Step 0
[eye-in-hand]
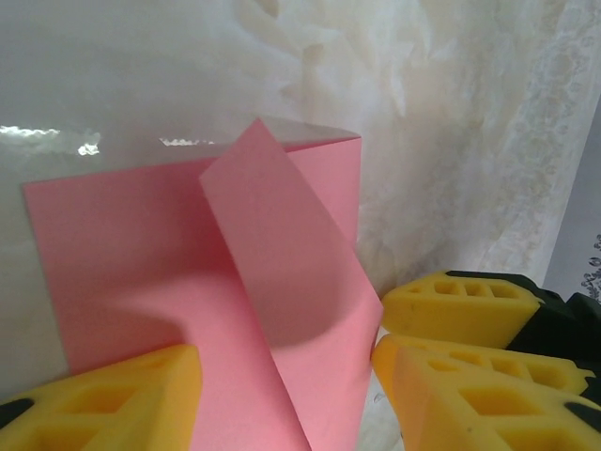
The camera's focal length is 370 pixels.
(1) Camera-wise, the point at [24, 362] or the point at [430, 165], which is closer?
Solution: The point at [24, 362].
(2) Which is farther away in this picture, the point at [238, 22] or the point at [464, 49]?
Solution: The point at [464, 49].
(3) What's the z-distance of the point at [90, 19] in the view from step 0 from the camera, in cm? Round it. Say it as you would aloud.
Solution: Six centimetres.
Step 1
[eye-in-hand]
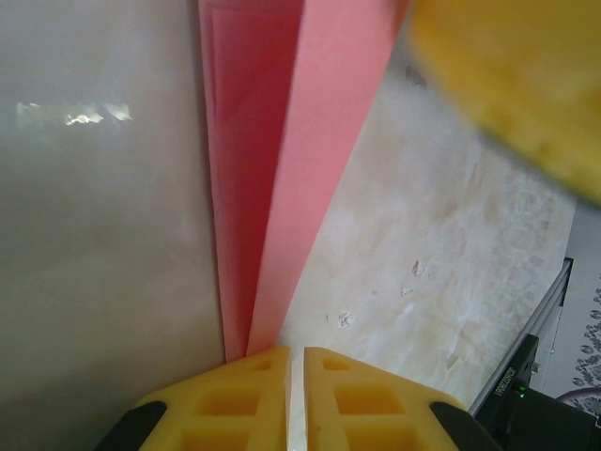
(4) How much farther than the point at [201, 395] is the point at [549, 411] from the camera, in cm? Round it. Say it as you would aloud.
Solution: Twenty-one centimetres.
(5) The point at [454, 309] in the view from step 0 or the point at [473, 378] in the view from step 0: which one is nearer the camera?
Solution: The point at [473, 378] in the view from step 0.
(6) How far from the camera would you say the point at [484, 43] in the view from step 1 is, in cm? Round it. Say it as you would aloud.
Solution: Five centimetres.
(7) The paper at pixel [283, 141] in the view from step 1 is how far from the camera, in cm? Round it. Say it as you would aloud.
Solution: Six centimetres.
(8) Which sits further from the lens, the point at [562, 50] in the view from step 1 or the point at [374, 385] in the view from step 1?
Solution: The point at [374, 385] in the view from step 1.
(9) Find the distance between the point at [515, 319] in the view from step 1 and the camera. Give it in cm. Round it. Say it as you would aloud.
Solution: Thirty-two centimetres.
